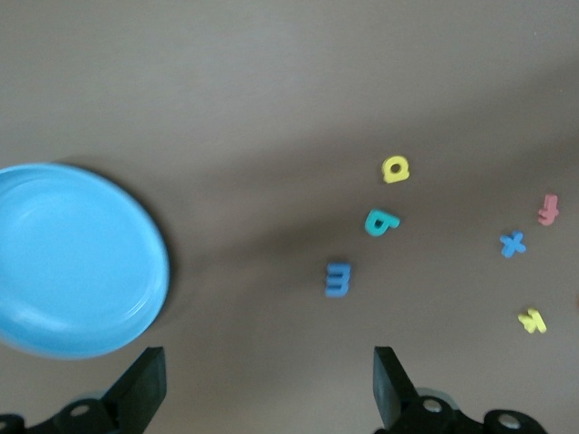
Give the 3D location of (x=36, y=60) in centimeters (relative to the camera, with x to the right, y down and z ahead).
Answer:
(-21.7, -13.4, 30.3)

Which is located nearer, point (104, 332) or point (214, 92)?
point (214, 92)

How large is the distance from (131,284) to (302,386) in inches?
9.02

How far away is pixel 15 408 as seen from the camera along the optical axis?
39.8 cm

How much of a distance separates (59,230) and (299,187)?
0.772 ft

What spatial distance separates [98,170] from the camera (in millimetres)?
333

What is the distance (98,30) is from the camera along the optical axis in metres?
0.300

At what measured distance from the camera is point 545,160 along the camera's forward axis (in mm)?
363

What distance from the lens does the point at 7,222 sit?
0.333 meters

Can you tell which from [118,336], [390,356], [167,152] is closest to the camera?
[390,356]

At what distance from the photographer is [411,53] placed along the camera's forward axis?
0.324m

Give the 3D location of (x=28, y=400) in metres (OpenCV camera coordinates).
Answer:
(-0.294, 0.207, 0.397)

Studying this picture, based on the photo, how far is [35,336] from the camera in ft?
1.171

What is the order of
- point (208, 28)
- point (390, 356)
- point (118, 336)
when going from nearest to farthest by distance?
1. point (390, 356)
2. point (208, 28)
3. point (118, 336)

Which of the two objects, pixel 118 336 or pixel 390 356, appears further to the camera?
pixel 118 336

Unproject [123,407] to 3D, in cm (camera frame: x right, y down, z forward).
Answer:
(-5.4, 6.2, 11.4)

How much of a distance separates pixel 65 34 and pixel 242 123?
164 millimetres

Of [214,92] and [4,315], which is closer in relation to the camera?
[214,92]

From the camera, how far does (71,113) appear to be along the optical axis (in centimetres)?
31.7

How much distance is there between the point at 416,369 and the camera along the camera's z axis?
426 mm

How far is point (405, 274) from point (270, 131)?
0.212 meters

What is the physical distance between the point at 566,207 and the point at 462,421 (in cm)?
38.3

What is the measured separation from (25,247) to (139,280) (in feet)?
0.364
